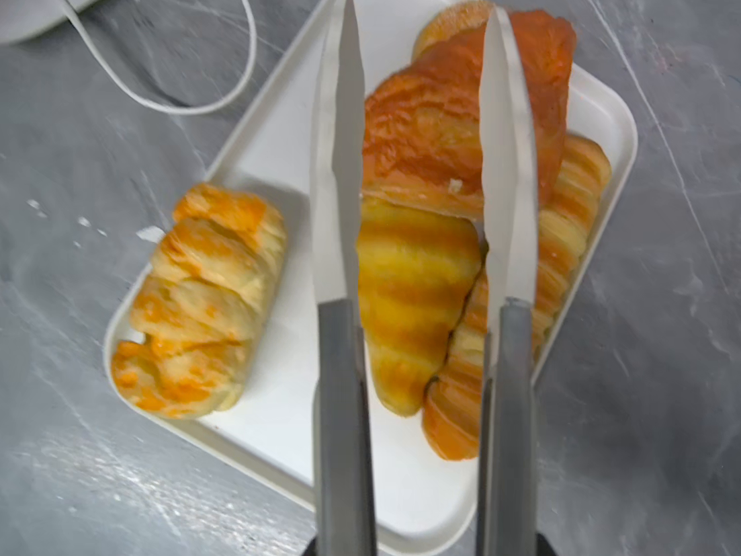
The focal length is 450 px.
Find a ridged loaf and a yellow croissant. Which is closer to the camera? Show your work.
Ridged loaf: pixel (568, 223), depth ≈ 26.5 cm
Yellow croissant: pixel (414, 286), depth ≈ 23.1 cm
Compare the depths: 23.1 < 26.5
Answer: yellow croissant
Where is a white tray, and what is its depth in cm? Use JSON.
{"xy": [414, 509], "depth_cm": 26.3}
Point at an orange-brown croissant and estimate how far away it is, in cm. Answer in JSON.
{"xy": [448, 117], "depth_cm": 21.5}
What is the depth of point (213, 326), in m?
0.217
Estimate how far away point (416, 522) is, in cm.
26.2
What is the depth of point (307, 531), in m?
0.255
